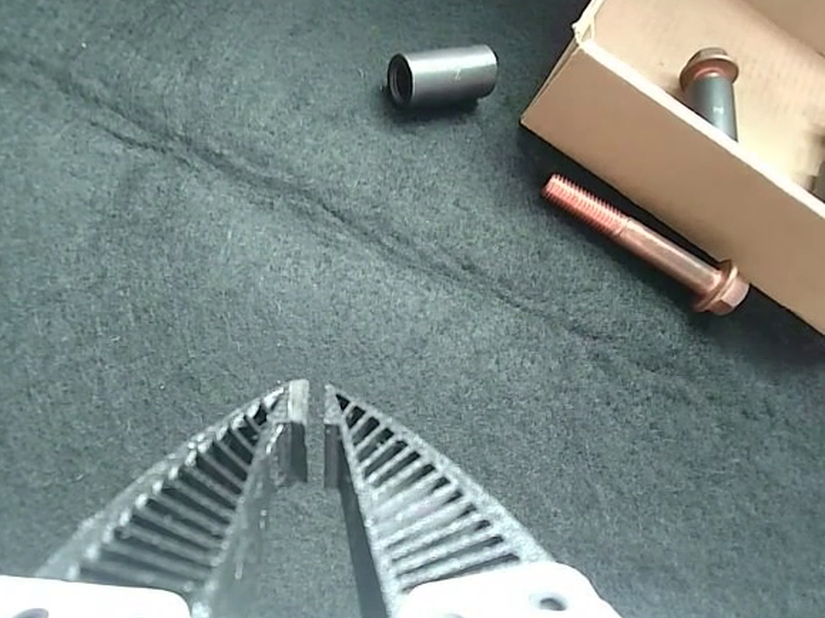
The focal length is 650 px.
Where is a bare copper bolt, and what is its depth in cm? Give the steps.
Location: (721, 289)
Opposite edges: (571, 214), (742, 300)
Size in the image = √((742 − 571)² + (300 − 214)²) = 191 px
Actual size ≈ 6.4 cm
Distance = focal length × actual size ÷ size in the image = 650 × 6.4 ÷ 191 = 21.8 cm
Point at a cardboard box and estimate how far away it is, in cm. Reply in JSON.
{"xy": [607, 108], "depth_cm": 21.0}
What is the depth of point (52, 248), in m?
0.181
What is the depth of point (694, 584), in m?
0.188
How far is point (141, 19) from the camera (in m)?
0.214
